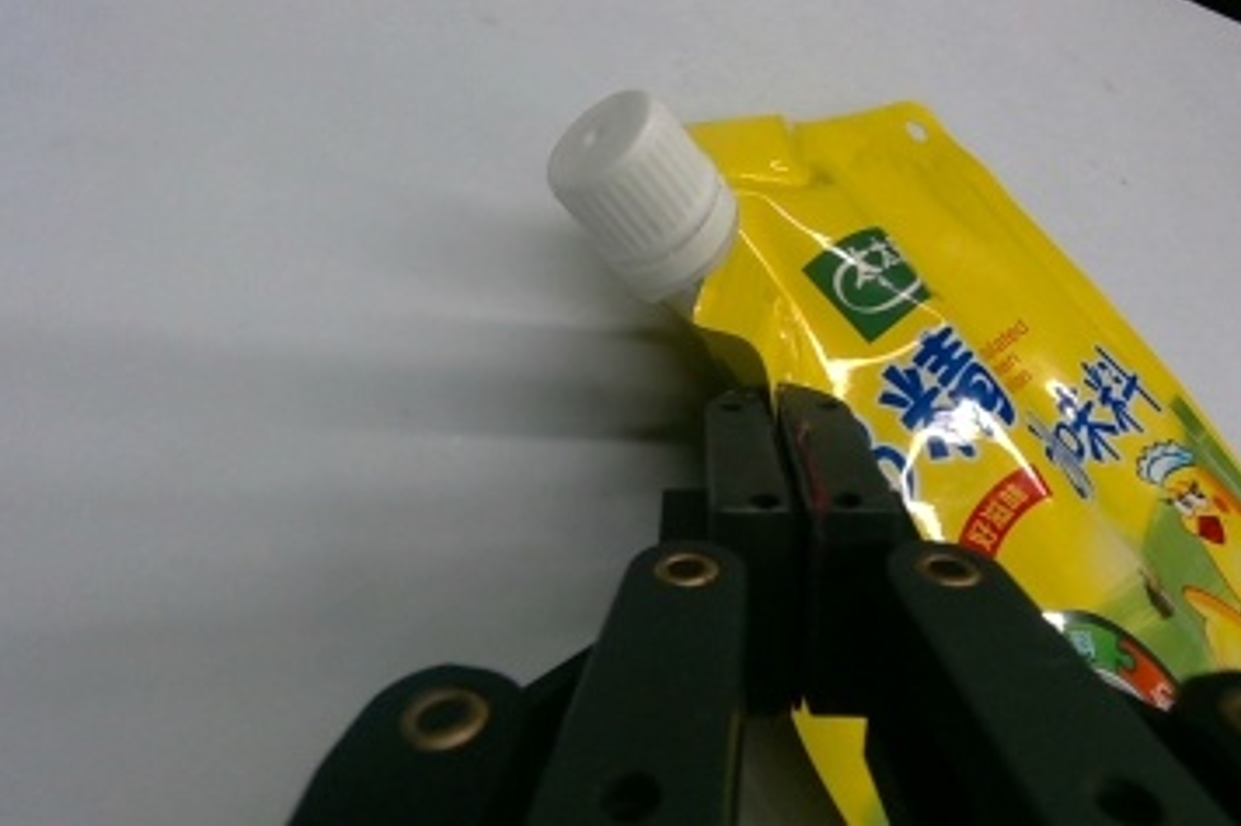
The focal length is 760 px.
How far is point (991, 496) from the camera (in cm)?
11.1
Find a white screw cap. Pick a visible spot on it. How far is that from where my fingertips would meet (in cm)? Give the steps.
Where the fingertips would meet: at (762, 458), depth ≈ 11.4 cm
White screw cap: at (639, 182), depth ≈ 9.4 cm
Ahead = object depth − fingertip depth = 9.4 − 11.4 = -2.0 cm
Right of the fingertips ≈ -1.7 cm
Down from the fingertips ≈ -3.6 cm
Distance = √(ahead² + right² + down²) = √((-2.0)² + (-1.7)² + (-3.6)²) = 4.5 cm
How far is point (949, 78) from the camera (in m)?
0.25
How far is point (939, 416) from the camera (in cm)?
11.4
